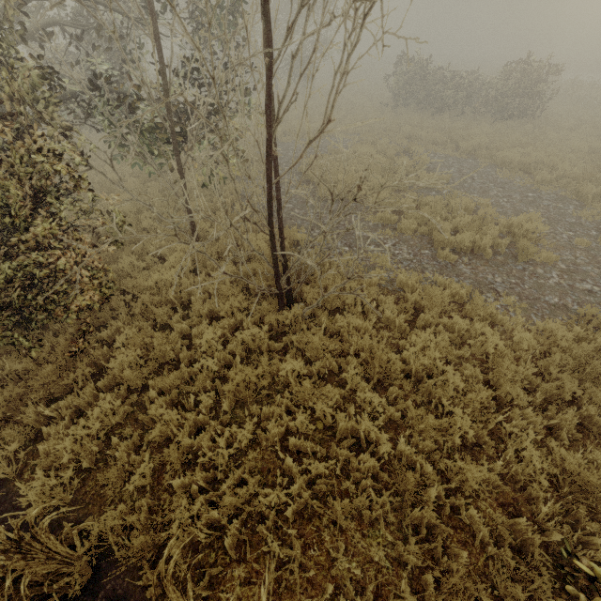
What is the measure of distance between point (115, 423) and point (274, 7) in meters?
32.4

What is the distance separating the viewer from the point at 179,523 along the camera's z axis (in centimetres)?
381

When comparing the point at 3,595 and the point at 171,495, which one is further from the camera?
the point at 171,495

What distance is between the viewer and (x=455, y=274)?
771cm

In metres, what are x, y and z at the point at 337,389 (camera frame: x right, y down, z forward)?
(0.62, 1.47, 4.99)

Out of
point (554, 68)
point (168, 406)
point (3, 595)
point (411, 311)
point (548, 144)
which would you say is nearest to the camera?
point (3, 595)

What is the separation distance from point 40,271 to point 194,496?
12.9 ft

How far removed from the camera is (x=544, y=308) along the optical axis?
22.2 feet

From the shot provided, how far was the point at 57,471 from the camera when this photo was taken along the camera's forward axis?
4020 millimetres

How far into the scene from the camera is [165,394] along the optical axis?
16.8 feet

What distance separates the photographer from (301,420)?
467 centimetres

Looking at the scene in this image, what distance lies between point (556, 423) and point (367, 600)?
12.3 feet

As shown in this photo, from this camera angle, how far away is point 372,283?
7.07 metres

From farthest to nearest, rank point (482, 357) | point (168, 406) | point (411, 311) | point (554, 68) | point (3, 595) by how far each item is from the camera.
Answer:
point (554, 68), point (411, 311), point (482, 357), point (168, 406), point (3, 595)

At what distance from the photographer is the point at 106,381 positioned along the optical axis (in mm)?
5168

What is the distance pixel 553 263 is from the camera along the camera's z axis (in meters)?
8.07

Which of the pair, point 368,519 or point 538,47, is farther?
point 538,47

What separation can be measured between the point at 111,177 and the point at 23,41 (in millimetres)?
6519

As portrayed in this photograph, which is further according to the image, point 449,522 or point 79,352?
point 79,352

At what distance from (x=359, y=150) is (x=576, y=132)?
1267 centimetres

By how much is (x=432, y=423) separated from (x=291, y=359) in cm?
234
